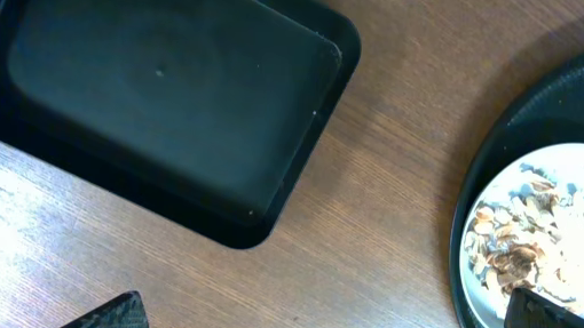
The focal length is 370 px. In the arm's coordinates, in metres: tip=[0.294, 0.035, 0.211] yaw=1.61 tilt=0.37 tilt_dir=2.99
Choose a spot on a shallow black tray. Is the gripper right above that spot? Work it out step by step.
Shallow black tray: pixel (168, 98)
Where the gripper would land: (309, 194)
Offset right in the picture ≈ -0.114 m
Offset up in the picture ≈ 0.080 m
Picture right, in the arm's axes = (cos(yaw), sin(yaw)) = (cos(1.61), sin(1.61)) = (-0.039, 0.999)
Picture up, in the arm's axes = (-sin(yaw), cos(yaw)) = (-0.999, -0.039)
Move = offset right × picture right + offset up × picture up = -0.114 × (-0.039, 0.999) + 0.080 × (-0.999, -0.039) = (-0.075, -0.117) m
Target = tip + move = (0.294, 0.035) + (-0.075, -0.117) = (0.219, -0.082) m
Distance to move = √((-0.075)² + (-0.117)²) = 0.139 m
Lined up (within 0.02 m)? 0.139 ≥ 0.02, so no
